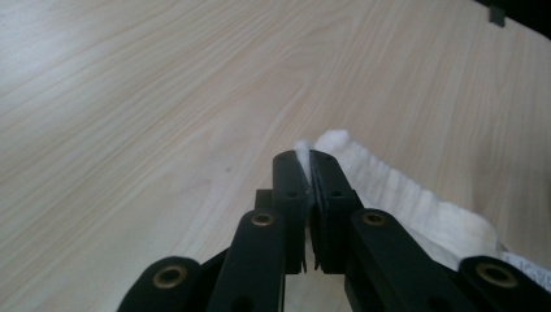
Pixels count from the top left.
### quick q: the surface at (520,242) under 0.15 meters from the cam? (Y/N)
N.

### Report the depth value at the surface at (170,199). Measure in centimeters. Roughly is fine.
Roughly 16 centimeters.

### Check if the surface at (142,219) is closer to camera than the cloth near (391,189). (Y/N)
Y.

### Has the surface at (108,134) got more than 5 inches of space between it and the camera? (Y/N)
Y.

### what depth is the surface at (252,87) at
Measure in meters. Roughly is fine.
0.21 meters from the camera.

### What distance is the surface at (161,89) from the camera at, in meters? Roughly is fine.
Roughly 0.20 meters.

